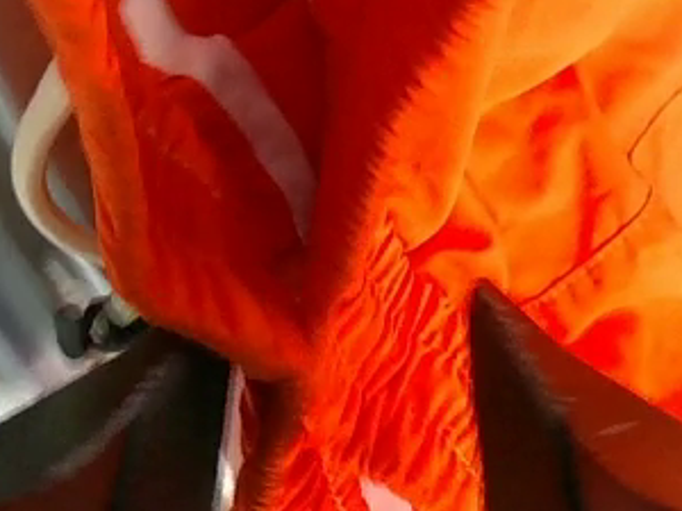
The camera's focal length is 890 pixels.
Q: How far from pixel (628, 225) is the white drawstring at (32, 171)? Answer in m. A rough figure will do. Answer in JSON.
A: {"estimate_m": 0.17}
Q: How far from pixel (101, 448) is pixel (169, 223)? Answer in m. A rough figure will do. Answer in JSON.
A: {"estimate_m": 0.06}
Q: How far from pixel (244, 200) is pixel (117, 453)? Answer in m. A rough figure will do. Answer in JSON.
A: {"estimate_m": 0.07}
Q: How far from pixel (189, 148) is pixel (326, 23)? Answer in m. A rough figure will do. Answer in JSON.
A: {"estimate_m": 0.04}
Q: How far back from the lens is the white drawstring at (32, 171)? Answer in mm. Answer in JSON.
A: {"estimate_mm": 132}
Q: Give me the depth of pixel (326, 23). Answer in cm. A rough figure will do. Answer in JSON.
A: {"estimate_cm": 16}
